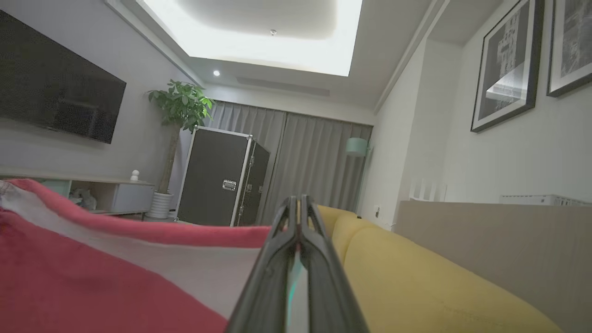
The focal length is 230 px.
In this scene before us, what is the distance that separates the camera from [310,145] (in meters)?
3.74

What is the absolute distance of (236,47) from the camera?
9.053 ft

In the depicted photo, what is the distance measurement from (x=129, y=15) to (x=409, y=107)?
3048 mm

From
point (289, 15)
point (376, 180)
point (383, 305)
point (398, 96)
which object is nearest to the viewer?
point (383, 305)

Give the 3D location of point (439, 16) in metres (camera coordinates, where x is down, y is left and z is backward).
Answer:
(-1.162, -0.985, -1.513)

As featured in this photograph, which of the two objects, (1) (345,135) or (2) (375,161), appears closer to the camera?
(2) (375,161)

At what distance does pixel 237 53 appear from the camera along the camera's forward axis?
2869mm

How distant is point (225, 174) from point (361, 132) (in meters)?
2.27

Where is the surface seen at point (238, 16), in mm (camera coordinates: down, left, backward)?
(-1684, 577, -2240)

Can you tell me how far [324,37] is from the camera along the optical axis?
89.42 inches

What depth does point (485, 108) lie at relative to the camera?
1211 mm

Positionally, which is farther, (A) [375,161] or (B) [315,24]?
(A) [375,161]

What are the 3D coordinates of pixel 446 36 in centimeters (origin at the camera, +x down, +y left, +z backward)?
(-111.7, -112.9, -166.3)

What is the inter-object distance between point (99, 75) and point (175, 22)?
3.296ft

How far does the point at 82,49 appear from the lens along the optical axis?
2.04 meters

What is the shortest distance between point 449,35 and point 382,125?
127.9 cm

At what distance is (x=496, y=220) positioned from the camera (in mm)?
685

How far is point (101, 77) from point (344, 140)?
3.13 m

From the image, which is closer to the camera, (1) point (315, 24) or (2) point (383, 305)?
(2) point (383, 305)

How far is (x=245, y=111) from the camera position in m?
3.88

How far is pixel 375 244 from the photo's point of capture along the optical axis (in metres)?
1.00

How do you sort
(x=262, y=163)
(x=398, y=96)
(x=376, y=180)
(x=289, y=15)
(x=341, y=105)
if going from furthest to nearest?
(x=341, y=105), (x=262, y=163), (x=376, y=180), (x=398, y=96), (x=289, y=15)

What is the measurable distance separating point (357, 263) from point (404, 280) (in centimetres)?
51.3
